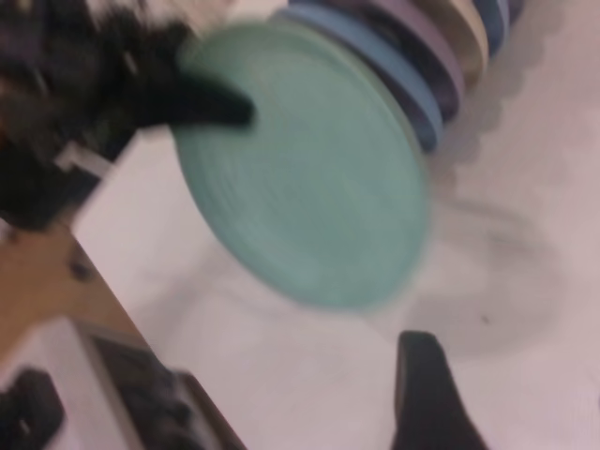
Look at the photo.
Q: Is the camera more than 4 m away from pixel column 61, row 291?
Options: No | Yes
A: No
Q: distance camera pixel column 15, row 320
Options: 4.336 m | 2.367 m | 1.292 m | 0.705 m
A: 2.367 m
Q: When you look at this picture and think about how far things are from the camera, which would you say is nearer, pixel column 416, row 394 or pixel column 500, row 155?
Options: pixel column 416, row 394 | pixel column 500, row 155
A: pixel column 416, row 394
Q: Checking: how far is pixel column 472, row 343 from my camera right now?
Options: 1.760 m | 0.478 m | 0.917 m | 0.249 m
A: 0.478 m
